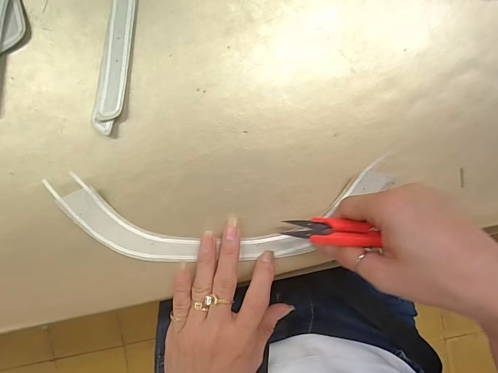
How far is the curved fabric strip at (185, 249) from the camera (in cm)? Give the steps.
Endpoints: (55, 200), (394, 180)
True span ≈ 27.0 cm
Span in pixels = √((394 - 55)² + (200 - 180)²) = 340 px
Focal length ≈ 330 px
Depth = focal length · true span / span in pixels = 330 · 27.0 / 340 = 26.2 cm
